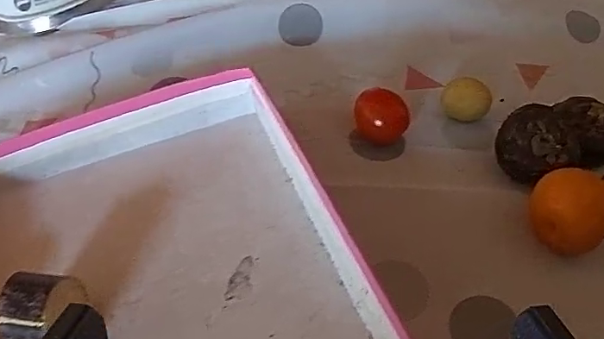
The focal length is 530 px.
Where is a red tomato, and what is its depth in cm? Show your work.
Position in the image: (381, 116)
Edges: (351, 117), (410, 117)
Size in pixels = 410 - 351 = 59 px
Real size ~ 3.1 cm
Distance from the camera = focal length * real size / size in pixels = 530 * 3.1 / 59 = 27.8 cm
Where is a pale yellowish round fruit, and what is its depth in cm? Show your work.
Position in the image: (465, 98)
Edges: (439, 100), (493, 100)
Size in pixels = 493 - 439 = 54 px
Real size ~ 3.1 cm
Distance from the camera = focal length * real size / size in pixels = 530 * 3.1 / 54 = 30.4 cm
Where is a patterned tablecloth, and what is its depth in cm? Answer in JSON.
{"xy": [485, 40], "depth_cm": 35.7}
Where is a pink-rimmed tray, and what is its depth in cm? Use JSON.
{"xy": [312, 196], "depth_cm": 22.8}
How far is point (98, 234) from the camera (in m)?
0.244
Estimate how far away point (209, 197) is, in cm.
25.7
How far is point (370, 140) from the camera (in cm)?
27.9
